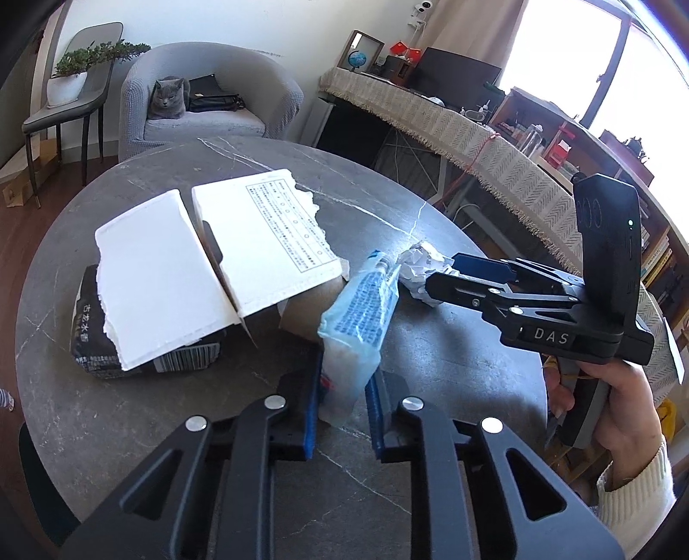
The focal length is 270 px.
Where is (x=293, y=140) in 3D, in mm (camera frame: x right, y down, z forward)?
(-318, -953, 1539)

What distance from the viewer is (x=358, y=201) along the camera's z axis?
28.4 centimetres

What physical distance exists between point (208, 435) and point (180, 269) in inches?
2.47

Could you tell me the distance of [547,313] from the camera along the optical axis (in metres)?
0.11

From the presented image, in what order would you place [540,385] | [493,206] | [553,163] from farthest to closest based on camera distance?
[493,206], [553,163], [540,385]

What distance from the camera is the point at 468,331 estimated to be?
0.669 ft

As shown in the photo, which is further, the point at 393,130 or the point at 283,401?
the point at 393,130

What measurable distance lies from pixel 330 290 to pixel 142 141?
983 mm

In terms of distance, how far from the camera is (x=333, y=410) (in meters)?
0.10

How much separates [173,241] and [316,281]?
0.06 metres

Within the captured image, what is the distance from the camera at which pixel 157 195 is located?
0.546 feet

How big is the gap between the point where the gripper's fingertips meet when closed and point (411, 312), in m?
0.08

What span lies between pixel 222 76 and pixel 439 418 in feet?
4.86

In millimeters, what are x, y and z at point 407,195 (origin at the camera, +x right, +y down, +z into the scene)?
(98, -136, 375)

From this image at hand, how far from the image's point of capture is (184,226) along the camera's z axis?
0.10 m

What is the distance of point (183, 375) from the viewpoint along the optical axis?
0.323 ft

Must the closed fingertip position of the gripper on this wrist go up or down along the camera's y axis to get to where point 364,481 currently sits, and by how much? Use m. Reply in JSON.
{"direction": "down", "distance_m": 0.055}

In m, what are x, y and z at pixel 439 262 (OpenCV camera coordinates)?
(0.073, -0.017, 0.187)

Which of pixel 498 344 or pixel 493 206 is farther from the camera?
pixel 493 206

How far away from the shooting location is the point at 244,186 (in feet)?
0.40

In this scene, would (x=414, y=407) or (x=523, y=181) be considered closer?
(x=414, y=407)

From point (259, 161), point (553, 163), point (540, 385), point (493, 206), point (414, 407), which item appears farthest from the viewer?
point (493, 206)

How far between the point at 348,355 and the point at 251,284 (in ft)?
0.14

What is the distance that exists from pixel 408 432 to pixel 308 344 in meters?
0.08

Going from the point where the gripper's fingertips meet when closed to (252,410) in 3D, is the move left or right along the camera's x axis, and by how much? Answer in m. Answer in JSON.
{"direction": "left", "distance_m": 0.027}

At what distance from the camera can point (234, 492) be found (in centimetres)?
4.2

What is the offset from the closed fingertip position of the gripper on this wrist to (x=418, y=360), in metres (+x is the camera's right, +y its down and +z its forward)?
(0.050, 0.014, 0.031)
